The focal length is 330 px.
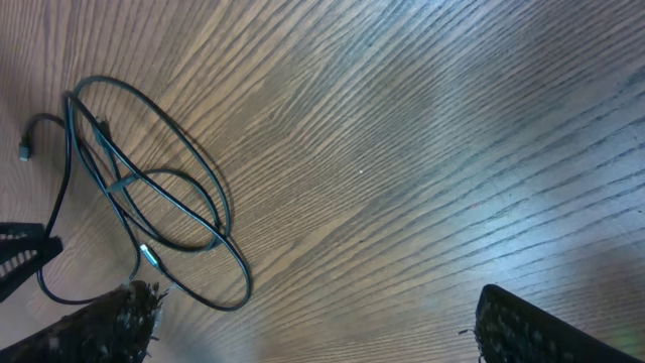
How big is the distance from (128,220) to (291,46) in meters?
0.31

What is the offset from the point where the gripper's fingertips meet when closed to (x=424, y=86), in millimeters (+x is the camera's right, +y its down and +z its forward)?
(58, -87, 86)

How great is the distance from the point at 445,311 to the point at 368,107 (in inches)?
6.57

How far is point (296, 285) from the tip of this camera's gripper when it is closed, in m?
0.23

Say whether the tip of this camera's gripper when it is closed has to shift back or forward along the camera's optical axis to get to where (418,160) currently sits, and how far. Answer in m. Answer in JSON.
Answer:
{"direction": "forward", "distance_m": 0.107}

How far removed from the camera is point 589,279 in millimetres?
193

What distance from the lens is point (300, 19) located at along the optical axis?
0.19 m

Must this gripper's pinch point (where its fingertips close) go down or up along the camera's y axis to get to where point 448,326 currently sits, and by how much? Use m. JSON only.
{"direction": "down", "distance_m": 0.080}

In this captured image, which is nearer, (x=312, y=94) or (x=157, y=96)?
(x=312, y=94)

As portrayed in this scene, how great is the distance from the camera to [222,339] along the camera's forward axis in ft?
1.40

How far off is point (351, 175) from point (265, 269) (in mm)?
148

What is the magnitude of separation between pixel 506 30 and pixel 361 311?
237mm

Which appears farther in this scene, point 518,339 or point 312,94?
point 312,94

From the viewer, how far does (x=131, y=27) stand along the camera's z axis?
246mm

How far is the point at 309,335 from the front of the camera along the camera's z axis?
339 mm

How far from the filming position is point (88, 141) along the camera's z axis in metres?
0.34

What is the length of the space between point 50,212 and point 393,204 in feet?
1.64

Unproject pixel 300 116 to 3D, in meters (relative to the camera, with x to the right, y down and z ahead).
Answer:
(-0.013, -0.043, 0.222)

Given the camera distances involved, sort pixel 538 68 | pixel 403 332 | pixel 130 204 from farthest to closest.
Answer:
pixel 130 204, pixel 403 332, pixel 538 68

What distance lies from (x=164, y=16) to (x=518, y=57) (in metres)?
0.23

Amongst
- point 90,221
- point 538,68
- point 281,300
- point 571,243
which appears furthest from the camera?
point 90,221

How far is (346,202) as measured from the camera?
9.44 inches

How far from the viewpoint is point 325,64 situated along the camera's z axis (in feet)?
0.65

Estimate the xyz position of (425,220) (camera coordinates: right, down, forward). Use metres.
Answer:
(0.071, 0.027, 0.220)

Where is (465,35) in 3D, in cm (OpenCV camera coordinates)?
(7.2, -7.2, 16.1)

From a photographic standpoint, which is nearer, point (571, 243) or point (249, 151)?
point (571, 243)

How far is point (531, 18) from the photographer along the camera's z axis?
0.485 ft
